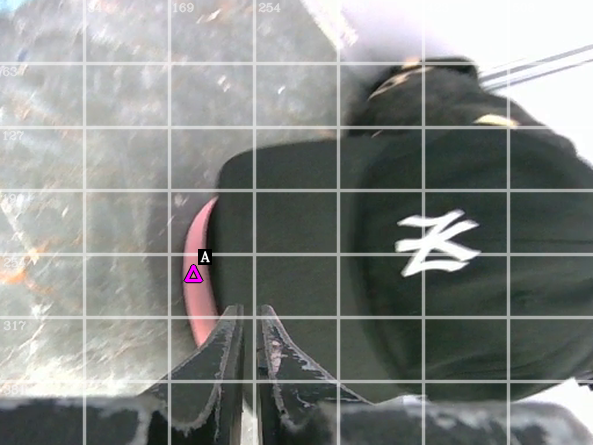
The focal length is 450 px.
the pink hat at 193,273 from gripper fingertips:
6 inches
